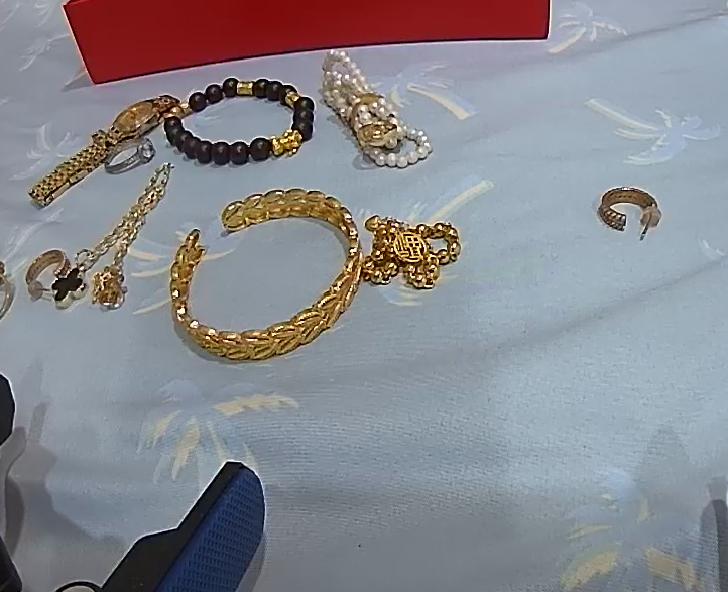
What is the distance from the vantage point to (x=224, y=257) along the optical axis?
192 millimetres

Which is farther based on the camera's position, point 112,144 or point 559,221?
point 112,144

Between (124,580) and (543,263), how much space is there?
0.433ft

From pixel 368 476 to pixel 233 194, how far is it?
0.390 feet

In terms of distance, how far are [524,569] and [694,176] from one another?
0.458ft

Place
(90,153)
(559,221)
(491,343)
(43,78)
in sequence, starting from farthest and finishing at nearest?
1. (43,78)
2. (90,153)
3. (559,221)
4. (491,343)

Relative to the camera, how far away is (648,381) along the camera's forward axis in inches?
5.33

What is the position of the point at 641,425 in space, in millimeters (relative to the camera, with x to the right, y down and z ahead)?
(62, 30, 129)

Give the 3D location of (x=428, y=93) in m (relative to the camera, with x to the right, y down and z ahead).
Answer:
(0.023, -0.081, 0.240)

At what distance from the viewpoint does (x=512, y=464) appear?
130 mm

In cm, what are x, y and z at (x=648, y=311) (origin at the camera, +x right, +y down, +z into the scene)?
(7.3, 0.4, 14.9)

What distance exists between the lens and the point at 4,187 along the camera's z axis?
25.5cm

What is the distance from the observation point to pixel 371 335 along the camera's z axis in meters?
0.162

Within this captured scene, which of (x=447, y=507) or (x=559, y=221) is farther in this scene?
(x=559, y=221)

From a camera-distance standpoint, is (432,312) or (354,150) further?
(354,150)

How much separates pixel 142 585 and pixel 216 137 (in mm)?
194

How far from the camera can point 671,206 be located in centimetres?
17.4

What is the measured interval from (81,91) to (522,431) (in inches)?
11.58

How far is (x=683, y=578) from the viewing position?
0.104 m

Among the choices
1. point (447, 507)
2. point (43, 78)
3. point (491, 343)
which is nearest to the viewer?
point (447, 507)

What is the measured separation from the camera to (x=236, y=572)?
106 millimetres

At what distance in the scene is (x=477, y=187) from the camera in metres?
0.195

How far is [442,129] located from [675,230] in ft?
0.302
